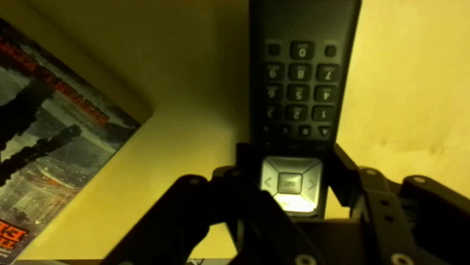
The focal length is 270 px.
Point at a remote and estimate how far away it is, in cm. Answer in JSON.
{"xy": [301, 88], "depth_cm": 12.6}
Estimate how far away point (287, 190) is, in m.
0.14
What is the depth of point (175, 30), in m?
0.17
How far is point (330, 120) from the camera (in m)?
0.13
